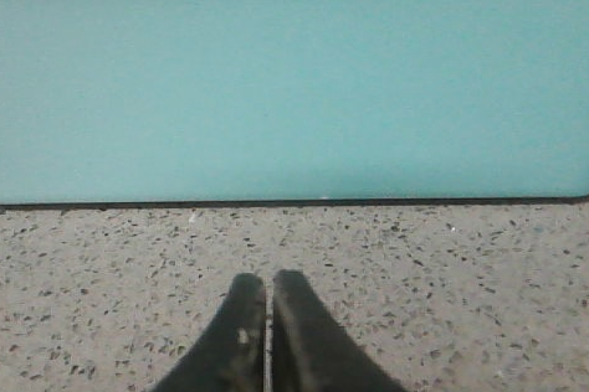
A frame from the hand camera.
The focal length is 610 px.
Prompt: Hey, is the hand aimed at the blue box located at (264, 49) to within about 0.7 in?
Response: No.

